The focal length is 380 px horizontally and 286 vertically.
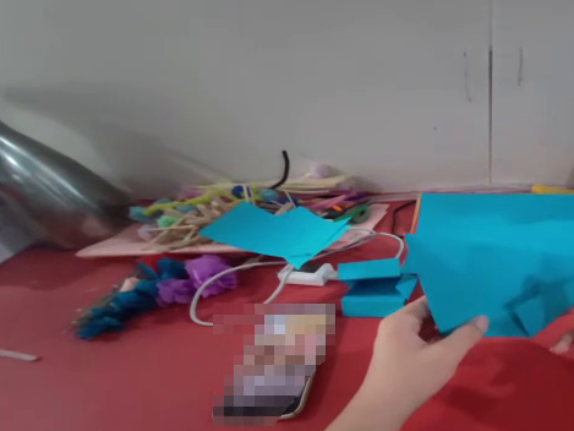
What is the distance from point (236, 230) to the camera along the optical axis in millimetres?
599

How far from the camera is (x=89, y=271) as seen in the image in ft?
2.276

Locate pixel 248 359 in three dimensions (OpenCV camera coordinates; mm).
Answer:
(-43, 181, 390)

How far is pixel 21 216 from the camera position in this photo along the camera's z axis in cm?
75.8

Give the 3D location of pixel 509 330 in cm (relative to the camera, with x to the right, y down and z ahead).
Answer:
(16.8, 12.0, 26.4)

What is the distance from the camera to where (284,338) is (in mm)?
407

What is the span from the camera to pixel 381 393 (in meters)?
0.233

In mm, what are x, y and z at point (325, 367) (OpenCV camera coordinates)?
(25, 193, 370)

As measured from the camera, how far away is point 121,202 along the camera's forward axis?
2.706 ft

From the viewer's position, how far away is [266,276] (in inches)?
22.17

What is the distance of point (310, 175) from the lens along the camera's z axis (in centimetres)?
70.4

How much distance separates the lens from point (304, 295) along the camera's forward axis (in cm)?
47.7
